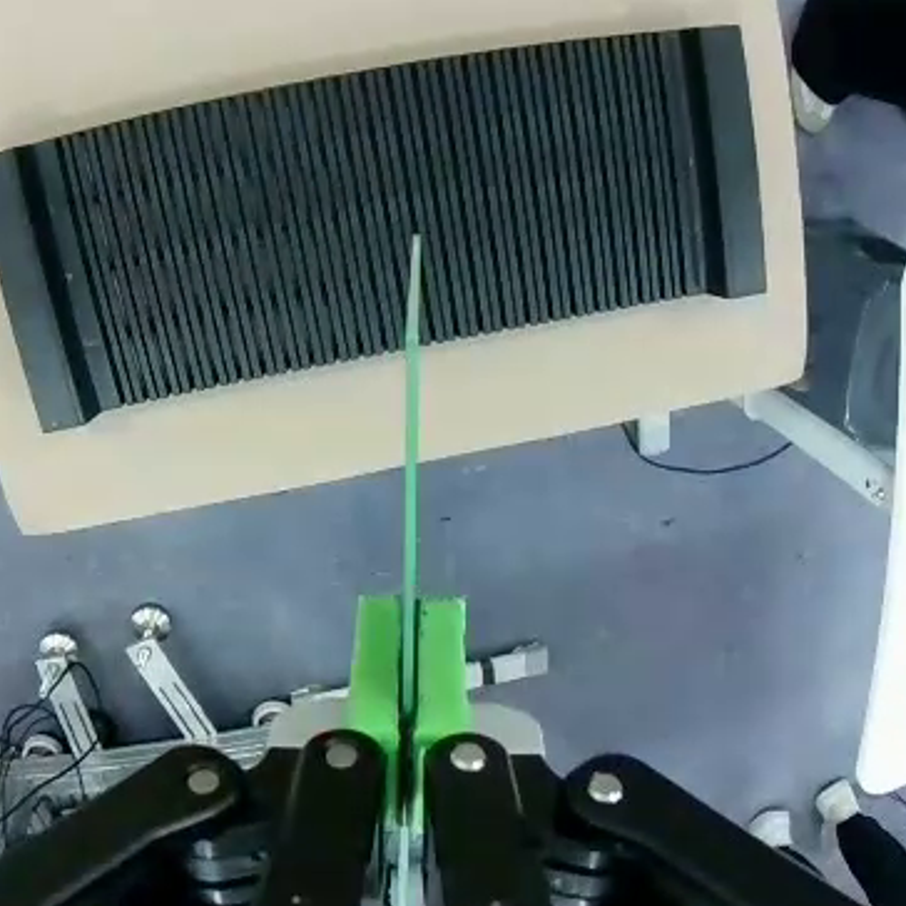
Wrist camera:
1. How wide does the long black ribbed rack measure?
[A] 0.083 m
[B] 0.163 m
[B]
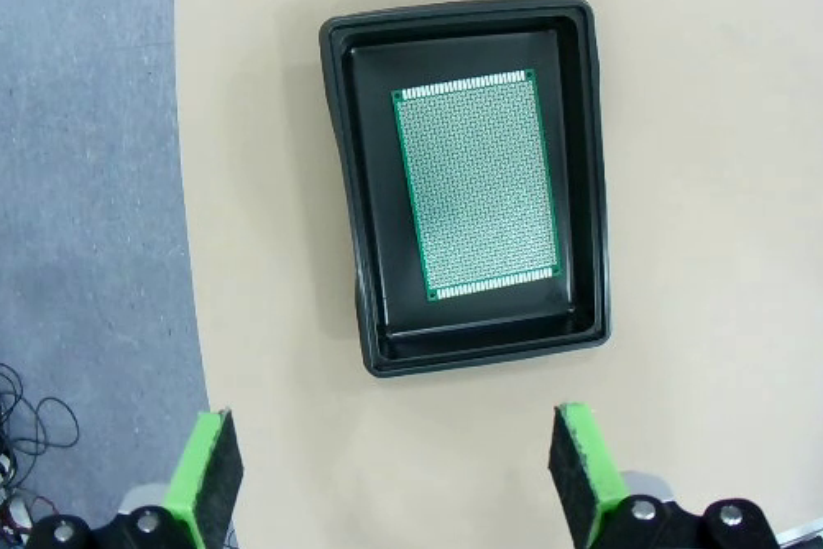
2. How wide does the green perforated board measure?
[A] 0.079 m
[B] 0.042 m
[A]
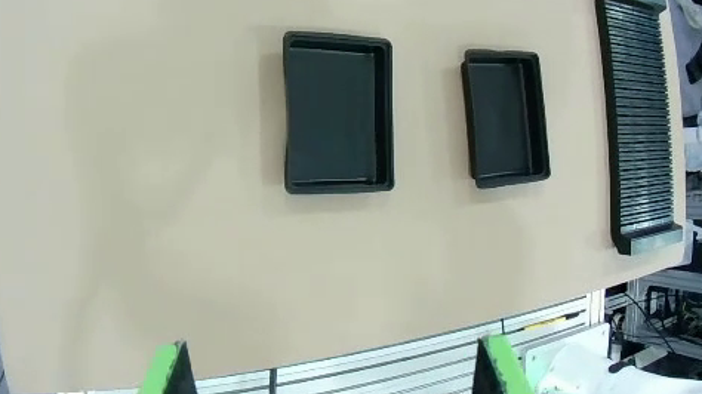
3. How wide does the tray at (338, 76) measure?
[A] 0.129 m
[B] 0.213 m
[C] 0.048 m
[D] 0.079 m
[A]
